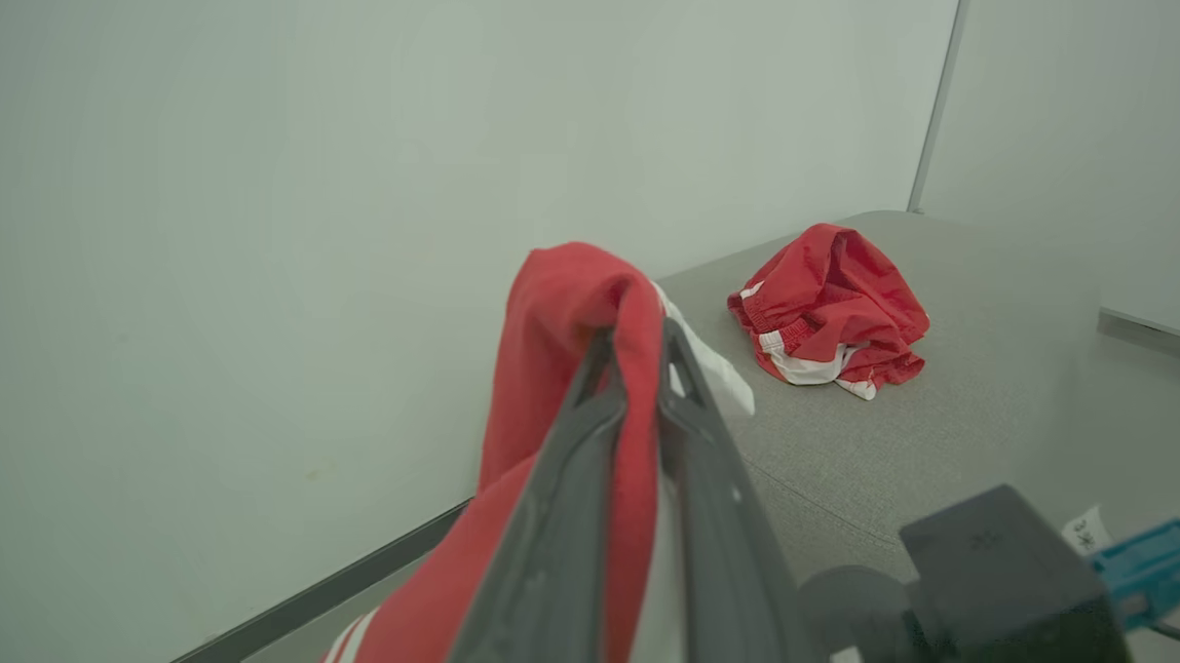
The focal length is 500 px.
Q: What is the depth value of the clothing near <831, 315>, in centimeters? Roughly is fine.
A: Looks like 51cm.
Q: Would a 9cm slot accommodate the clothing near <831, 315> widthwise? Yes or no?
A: no
